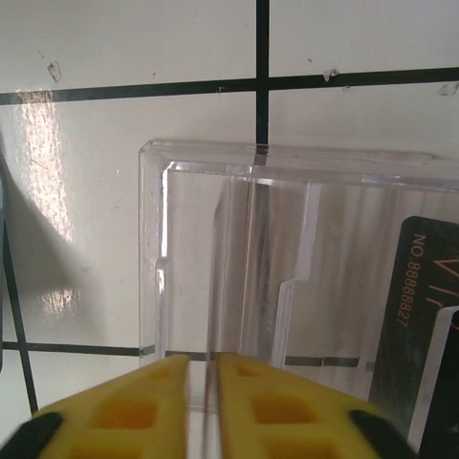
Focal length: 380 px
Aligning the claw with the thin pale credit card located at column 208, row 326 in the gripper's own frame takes 3 millimeters to the right and 24 millimeters down.
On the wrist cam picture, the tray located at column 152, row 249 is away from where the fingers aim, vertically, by 5 millimeters up.
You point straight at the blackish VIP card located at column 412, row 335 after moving 50 millimeters to the right and 10 millimeters up.
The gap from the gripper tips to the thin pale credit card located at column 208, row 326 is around 51 millimeters.
